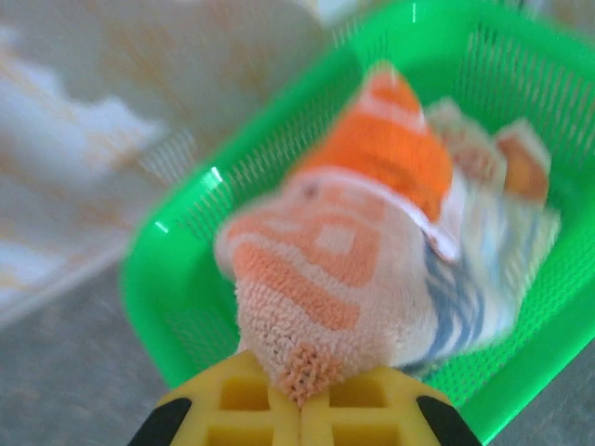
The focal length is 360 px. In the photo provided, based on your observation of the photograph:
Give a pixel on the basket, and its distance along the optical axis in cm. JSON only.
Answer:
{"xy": [187, 297], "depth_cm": 31.4}

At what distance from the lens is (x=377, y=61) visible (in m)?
0.327

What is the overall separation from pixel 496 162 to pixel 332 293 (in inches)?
11.15

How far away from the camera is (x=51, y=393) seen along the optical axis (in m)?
0.366

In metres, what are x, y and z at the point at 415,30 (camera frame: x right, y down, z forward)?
(0.100, -0.166, 0.316)

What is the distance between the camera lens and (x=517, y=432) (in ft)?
0.883

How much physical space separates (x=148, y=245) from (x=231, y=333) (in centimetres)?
10.7

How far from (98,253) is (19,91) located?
0.214 m

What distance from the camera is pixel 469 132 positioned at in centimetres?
31.8

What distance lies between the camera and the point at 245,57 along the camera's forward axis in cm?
31.3

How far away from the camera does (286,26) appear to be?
1.007 feet

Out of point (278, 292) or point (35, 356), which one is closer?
point (278, 292)

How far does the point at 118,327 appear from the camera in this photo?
1.225 ft

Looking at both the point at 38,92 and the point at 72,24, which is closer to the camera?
the point at 72,24

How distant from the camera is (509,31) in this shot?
0.279m

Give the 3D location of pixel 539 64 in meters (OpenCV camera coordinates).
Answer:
(0.182, -0.119, 0.274)

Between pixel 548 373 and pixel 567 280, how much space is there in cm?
6.8

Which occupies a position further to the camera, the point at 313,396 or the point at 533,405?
the point at 533,405
